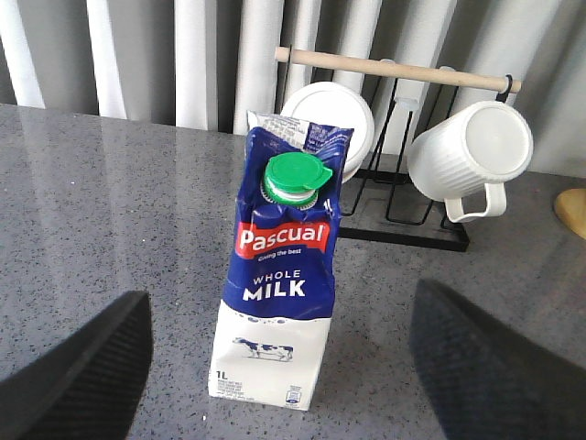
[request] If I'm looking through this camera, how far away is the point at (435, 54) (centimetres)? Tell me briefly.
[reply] Seen from the camera, the point at (435, 54) lies at a depth of 56.9 centimetres.
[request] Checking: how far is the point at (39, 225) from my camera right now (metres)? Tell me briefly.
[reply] The distance from the camera to the point at (39, 225) is 0.454 metres.
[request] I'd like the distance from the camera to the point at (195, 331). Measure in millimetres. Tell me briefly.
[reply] Seen from the camera, the point at (195, 331) lies at a depth of 377 millimetres.
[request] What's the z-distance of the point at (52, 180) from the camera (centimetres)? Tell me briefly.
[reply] The z-distance from the camera to the point at (52, 180) is 51.4 centimetres.
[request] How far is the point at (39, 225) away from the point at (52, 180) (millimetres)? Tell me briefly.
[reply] From the point at (39, 225) to the point at (52, 180) it is 79 millimetres.
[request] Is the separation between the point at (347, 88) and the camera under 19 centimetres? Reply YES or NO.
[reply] NO.
